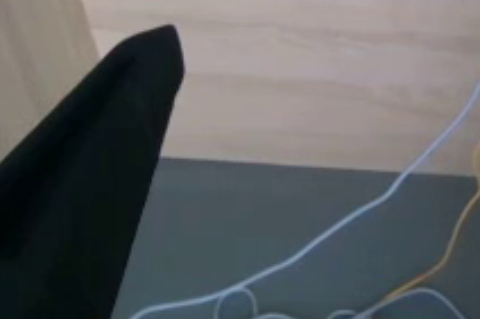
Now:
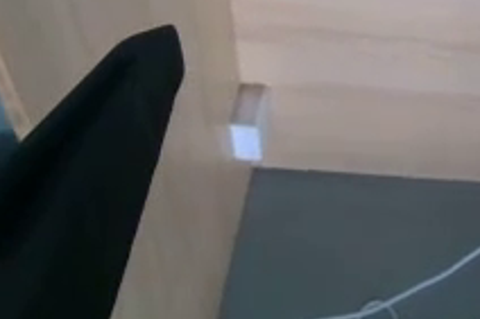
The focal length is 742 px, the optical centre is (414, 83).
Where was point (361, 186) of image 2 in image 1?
[235, 173]
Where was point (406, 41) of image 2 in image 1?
[256, 26]
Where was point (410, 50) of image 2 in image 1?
[263, 36]
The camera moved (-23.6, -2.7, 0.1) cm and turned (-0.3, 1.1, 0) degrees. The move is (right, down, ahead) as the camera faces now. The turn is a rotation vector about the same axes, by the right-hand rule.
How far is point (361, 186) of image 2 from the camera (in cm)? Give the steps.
Match in image 1: (235, 173)
Lens distortion: small
With the camera's turn undone = (235, 173) rotated by (0.3, -1.1, 0) degrees = (220, 169)
Shift in x = 220 - 361 = -141 px
Pixels from centre = 220 - 414 = -194 px
Depth = (focal length * move right - pixels from centre * move ahead) / shift = (742 * (-23.6) - (-194) * 0.1) / (-141) = (-17511.2 - (-19.4)) / (-141) = -17491.8 / (-141) = 124.1 cm
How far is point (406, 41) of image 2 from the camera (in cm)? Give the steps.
Match in image 1: (256, 26)
Lens distortion: small
With the camera's turn undone = (256, 26) rotated by (0.3, -1.1, 0) degrees = (241, 22)
Shift in x = 241 - 406 = -165 px
Pixels from centre = 241 - 414 = -173 px
Depth = (focal length * move right - pixels from centre * move ahead) / shift = (742 * (-23.6) - (-173) * 0.1) / (-165) = (-17511.2 - (-17.3)) / (-165) = -17493.9 / (-165) = 106.0 cm
